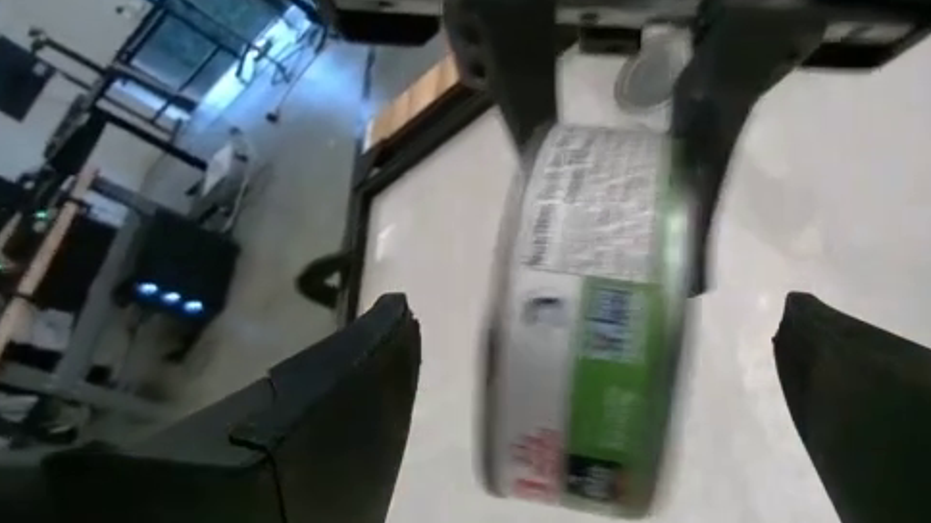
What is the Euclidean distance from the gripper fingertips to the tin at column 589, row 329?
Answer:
0.5cm
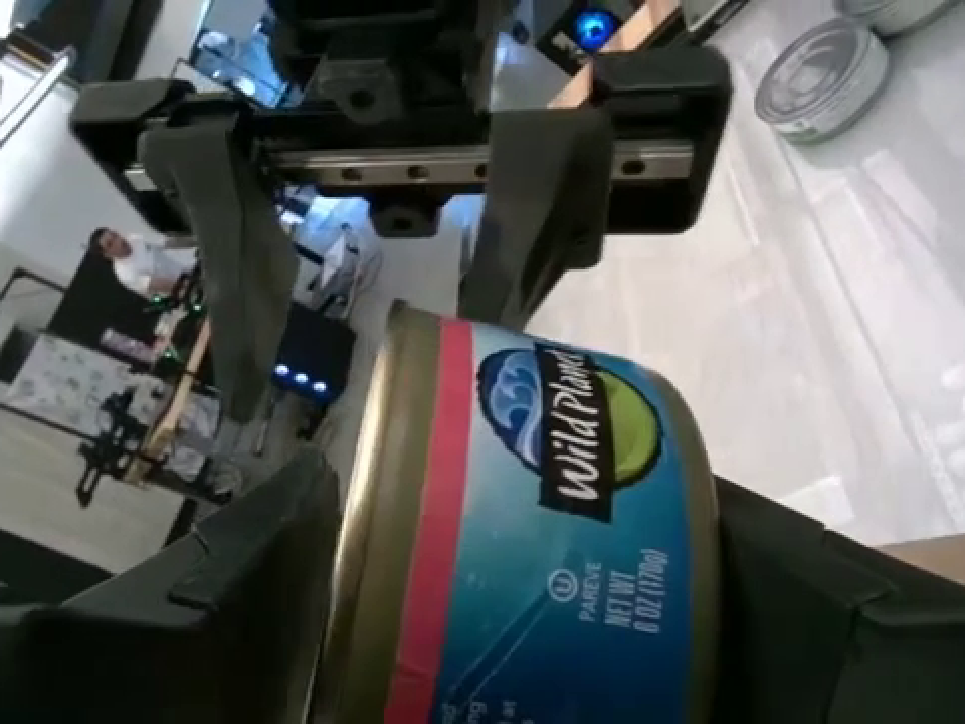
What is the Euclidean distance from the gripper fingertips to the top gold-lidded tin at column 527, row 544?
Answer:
3.4cm
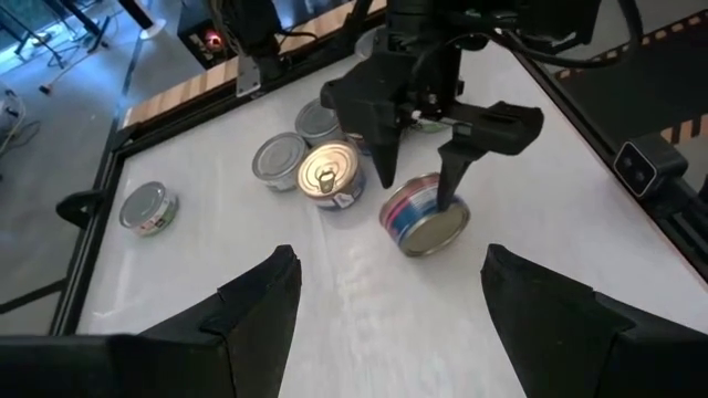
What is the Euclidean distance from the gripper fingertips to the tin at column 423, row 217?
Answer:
22.3cm
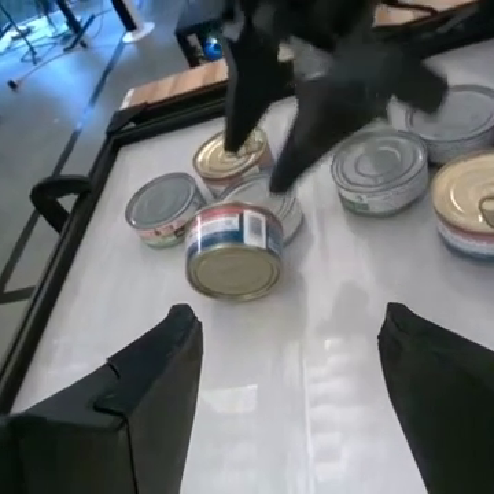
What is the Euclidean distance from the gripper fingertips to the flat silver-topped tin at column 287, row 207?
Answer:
32.3cm
